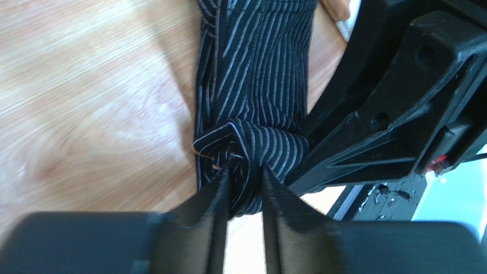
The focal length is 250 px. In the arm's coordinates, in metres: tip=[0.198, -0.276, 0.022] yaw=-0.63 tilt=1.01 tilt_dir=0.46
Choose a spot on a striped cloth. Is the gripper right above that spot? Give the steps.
Striped cloth: pixel (257, 68)
Going straight down, the gripper lands at: (245, 170)
Error right in the picture ≈ 0.016 m
Error up in the picture ≈ 0.066 m
Picture right, in the arm's axes = (cos(yaw), sin(yaw)) = (cos(-0.63), sin(-0.63)) = (0.808, -0.589)
Picture up, in the arm's axes = (-sin(yaw), cos(yaw)) = (0.589, 0.808)
Move = error right × picture right + error up × picture up = 0.016 × (0.808, -0.589) + 0.066 × (0.589, 0.808) = (0.052, 0.044) m
Goal = tip + move = (0.198, -0.276) + (0.052, 0.044) = (0.250, -0.232) m
Length of the move = √(0.052² + 0.044²) = 0.068 m
Lined up (within 0.02 m)? 0.068 ≥ 0.02, so no
